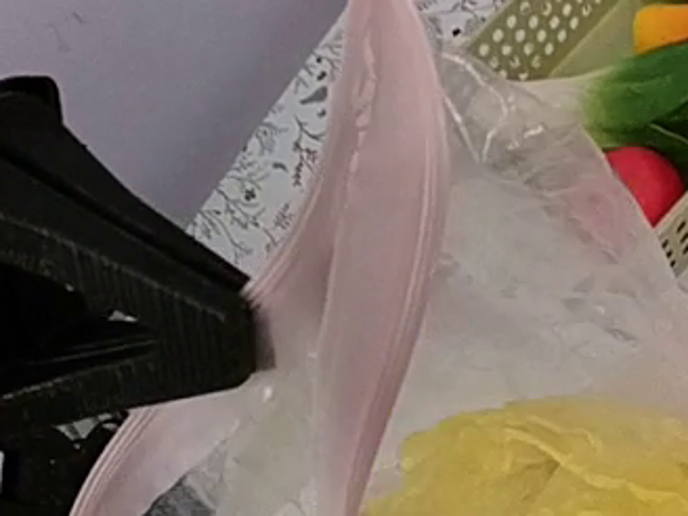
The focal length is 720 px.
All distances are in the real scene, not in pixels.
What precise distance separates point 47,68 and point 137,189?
0.163 meters

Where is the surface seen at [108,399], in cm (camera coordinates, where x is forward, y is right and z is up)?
(12.2, -4.2, -2.6)

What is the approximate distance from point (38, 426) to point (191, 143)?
63.2 centimetres

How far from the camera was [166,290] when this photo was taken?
10.9 centimetres

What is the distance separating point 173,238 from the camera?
0.119m

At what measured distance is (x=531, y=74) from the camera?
0.524 m

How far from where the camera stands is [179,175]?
2.422 feet

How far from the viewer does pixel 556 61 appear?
20.69 inches

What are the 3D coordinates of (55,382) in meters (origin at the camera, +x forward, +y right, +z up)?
(0.123, -0.053, -0.023)

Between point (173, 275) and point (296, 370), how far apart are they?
0.025 meters

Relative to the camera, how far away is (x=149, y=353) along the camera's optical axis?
0.382ft

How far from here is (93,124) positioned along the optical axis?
0.651 metres

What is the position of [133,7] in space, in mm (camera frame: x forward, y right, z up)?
(631, -201, 237)

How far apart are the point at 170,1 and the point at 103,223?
0.605 m

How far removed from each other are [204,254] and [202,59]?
631 millimetres

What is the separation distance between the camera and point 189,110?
0.716 meters

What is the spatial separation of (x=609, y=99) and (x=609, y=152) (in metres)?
0.033

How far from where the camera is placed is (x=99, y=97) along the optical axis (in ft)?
2.119
